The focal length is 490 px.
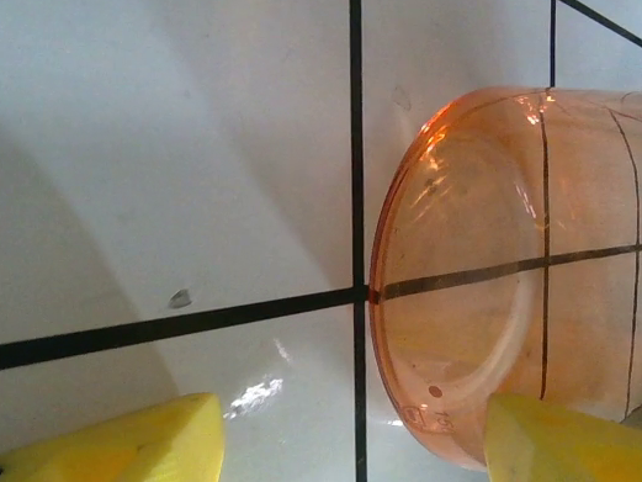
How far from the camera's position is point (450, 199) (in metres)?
0.134

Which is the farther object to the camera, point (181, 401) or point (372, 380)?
point (372, 380)

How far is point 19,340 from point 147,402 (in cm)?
2.4

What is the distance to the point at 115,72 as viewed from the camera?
0.084m

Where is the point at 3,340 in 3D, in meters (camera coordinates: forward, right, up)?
(0.076, -0.048, -0.015)

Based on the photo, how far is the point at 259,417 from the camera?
0.345 feet

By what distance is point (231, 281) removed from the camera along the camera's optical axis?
0.099 meters

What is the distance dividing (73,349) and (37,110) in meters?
0.039

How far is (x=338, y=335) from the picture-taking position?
11.8 cm

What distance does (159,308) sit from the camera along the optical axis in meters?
0.091

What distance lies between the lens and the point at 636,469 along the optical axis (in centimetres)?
6.7

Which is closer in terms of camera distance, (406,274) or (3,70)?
(3,70)

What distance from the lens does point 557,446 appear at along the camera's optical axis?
0.222 ft

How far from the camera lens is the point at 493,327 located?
0.150 meters

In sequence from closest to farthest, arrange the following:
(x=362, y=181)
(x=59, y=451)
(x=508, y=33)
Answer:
(x=59, y=451), (x=362, y=181), (x=508, y=33)

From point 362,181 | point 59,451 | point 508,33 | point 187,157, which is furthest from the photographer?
point 508,33

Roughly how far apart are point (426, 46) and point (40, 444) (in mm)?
124

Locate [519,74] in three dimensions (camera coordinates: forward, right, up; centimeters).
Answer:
(16.2, 6.8, 5.7)

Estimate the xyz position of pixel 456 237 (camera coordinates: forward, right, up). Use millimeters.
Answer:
(137, 39, 1)

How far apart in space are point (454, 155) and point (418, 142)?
1.2 cm

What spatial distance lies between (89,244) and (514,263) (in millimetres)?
125

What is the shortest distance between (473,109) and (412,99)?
0.94 inches

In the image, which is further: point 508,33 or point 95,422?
point 508,33
